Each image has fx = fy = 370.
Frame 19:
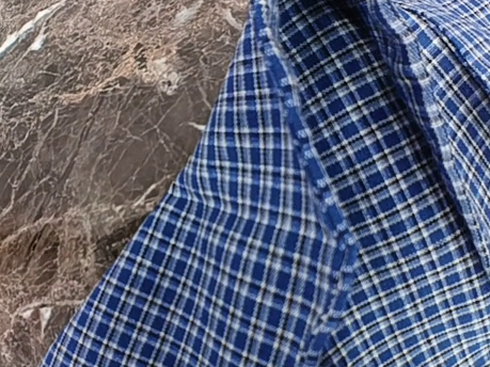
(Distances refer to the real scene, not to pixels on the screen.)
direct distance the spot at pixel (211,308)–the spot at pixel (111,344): 3.4 centimeters.
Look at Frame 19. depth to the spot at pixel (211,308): 8.5 centimeters.
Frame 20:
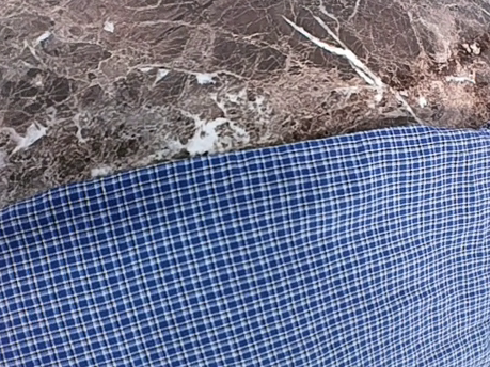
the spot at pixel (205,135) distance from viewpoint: 18.7 centimeters.
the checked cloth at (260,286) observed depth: 18.2 centimeters.
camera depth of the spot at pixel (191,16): 19.3 centimeters.
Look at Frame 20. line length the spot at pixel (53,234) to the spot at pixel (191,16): 13.8 centimeters.
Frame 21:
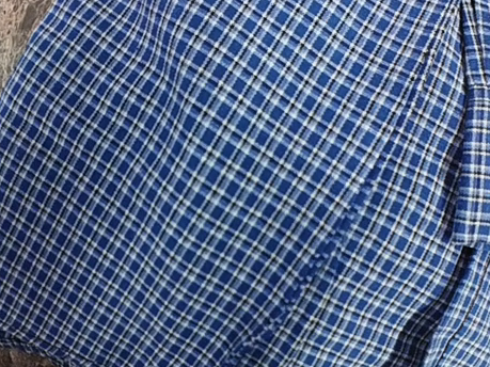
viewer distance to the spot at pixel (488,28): 10.1 centimeters.
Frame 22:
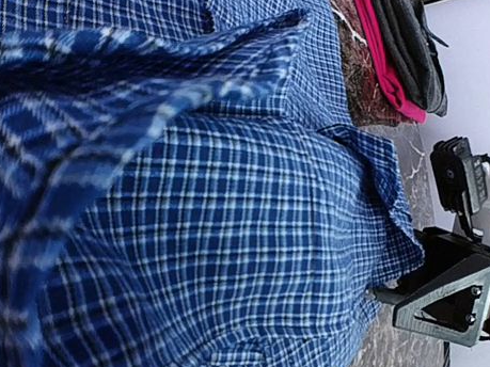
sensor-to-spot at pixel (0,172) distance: 6.4 centimeters.
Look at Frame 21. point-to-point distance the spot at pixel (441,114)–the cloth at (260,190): 6.6 centimeters.
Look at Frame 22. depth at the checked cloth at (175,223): 11.3 centimeters.
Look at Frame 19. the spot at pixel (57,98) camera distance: 12.6 centimeters.
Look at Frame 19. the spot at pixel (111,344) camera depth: 9.1 centimeters.
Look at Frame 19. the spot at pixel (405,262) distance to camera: 9.2 centimeters.
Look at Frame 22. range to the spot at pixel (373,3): 41.9 centimeters.
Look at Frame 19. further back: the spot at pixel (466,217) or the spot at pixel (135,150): The spot at pixel (135,150).
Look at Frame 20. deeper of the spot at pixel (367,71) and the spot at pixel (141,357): The spot at pixel (367,71).
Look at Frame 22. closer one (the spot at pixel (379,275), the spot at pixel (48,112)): The spot at pixel (48,112).
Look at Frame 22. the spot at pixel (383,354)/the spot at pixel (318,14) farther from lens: The spot at pixel (383,354).
